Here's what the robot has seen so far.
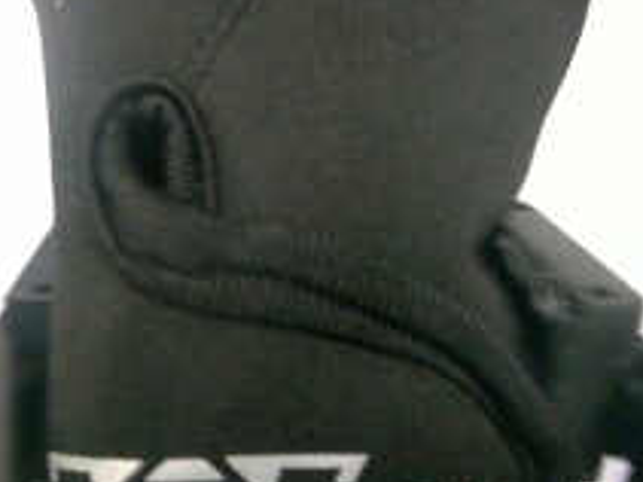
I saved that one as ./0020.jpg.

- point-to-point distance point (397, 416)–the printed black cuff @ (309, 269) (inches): 0.7
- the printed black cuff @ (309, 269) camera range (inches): 2.8
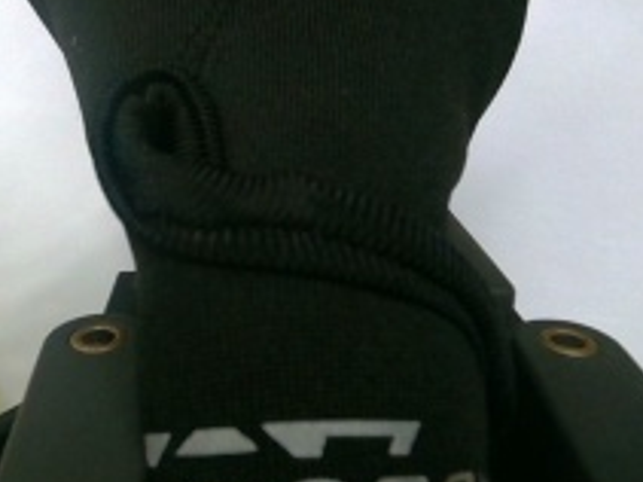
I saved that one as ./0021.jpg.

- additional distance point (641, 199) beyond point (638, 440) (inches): 7.4
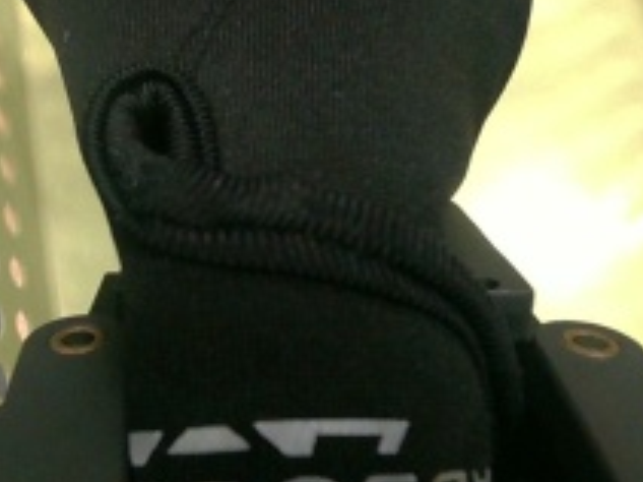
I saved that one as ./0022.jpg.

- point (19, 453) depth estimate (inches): 2.4
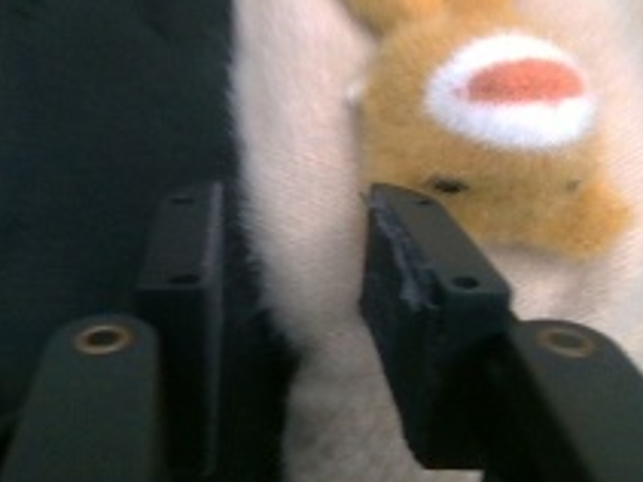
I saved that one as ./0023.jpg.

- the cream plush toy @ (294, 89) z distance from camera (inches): 4.7
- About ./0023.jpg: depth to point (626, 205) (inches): 4.9
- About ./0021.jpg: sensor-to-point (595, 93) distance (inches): 10.8
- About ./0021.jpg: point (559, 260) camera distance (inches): 9.7
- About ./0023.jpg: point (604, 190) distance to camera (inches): 4.7
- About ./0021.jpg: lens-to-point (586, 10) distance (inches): 11.4
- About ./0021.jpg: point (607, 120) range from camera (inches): 10.6
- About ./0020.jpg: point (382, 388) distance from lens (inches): 2.8
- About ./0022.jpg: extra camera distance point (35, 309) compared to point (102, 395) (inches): 4.1
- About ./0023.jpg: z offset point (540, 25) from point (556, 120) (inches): 0.8
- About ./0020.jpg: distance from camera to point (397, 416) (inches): 2.7
